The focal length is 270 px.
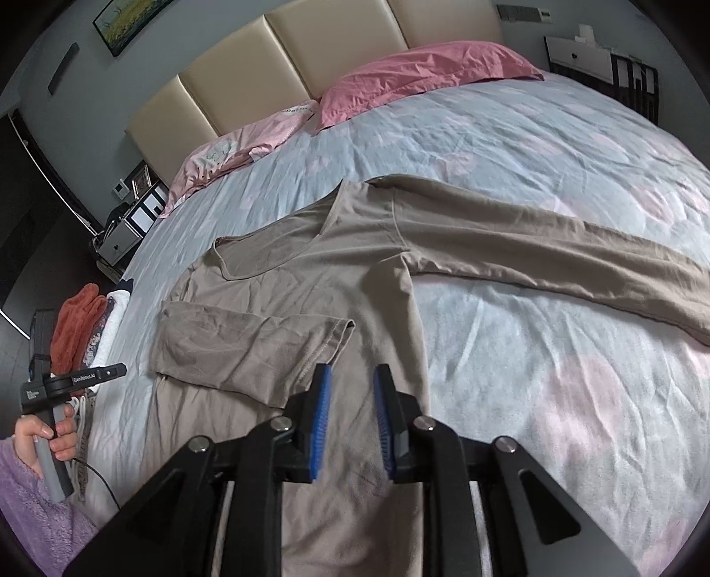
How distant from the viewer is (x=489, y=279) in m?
0.20

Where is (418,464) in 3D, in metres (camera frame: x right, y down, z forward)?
(0.019, 0.047, 0.066)

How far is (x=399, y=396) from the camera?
0.09m

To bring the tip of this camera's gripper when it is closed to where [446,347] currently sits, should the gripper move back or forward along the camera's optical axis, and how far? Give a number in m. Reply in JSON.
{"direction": "forward", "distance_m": 0.059}

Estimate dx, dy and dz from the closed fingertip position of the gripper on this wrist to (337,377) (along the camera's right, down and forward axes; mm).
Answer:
(-12, 25, 81)

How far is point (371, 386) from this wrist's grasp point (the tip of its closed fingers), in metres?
0.07

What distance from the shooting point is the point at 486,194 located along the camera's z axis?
26.7 centimetres

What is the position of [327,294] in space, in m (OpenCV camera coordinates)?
(-0.024, -0.005, 0.271)

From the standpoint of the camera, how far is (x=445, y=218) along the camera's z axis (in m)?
0.27

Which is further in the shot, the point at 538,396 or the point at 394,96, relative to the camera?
the point at 394,96

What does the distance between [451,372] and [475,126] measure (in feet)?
1.42

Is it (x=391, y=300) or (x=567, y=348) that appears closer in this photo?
(x=567, y=348)

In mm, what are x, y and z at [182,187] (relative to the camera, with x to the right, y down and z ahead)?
(-688, -457, 888)

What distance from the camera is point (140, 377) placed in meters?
0.34

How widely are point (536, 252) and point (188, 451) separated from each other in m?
0.25

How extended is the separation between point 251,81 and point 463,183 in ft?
3.62

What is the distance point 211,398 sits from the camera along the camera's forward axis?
251 mm

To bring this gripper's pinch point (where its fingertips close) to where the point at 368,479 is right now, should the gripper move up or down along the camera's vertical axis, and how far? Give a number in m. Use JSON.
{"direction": "down", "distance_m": 0.083}

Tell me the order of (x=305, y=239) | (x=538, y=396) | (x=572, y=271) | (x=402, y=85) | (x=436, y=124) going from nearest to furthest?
1. (x=538, y=396)
2. (x=572, y=271)
3. (x=305, y=239)
4. (x=436, y=124)
5. (x=402, y=85)

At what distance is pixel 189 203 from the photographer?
0.83 m

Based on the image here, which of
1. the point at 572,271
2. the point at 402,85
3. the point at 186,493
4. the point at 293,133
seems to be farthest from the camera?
the point at 293,133

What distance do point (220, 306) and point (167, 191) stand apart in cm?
138.9

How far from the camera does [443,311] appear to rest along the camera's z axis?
208mm

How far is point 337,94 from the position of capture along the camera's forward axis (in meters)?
0.66

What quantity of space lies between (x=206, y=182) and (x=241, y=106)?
1.384ft

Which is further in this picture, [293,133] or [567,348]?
[293,133]

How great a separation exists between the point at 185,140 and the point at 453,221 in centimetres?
136.4
